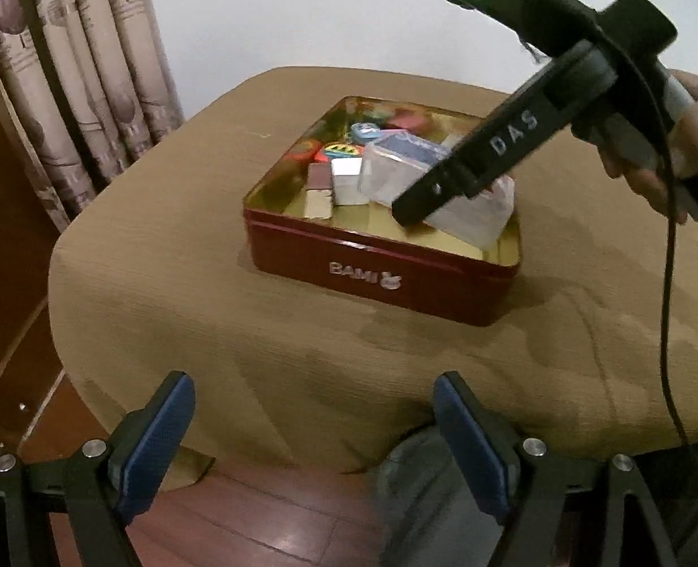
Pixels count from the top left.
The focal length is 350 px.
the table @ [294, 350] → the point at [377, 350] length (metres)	0.050
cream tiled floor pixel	not in the image
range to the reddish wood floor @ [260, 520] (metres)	0.569
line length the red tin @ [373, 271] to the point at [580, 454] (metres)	0.196
